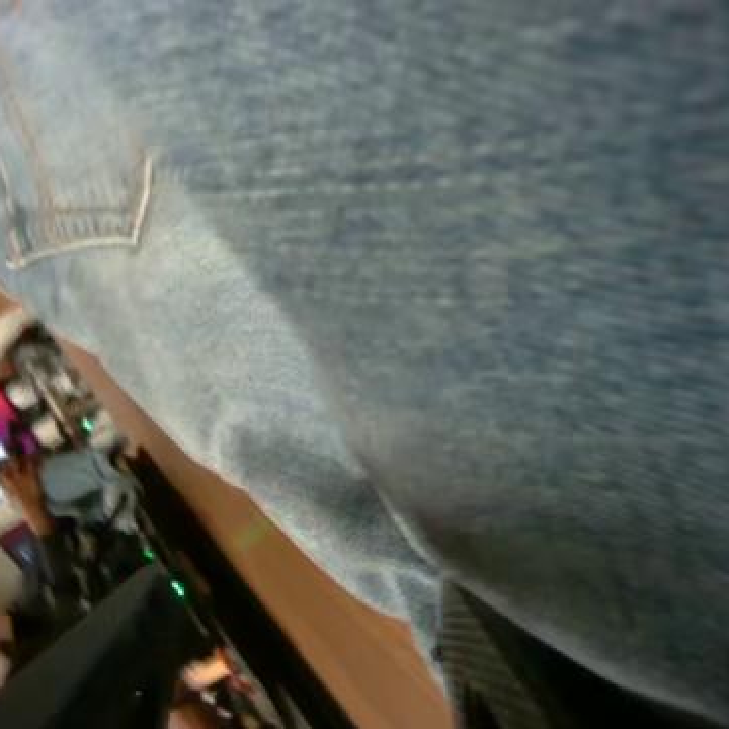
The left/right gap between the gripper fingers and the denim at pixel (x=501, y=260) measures 2.0 centimetres to the right.
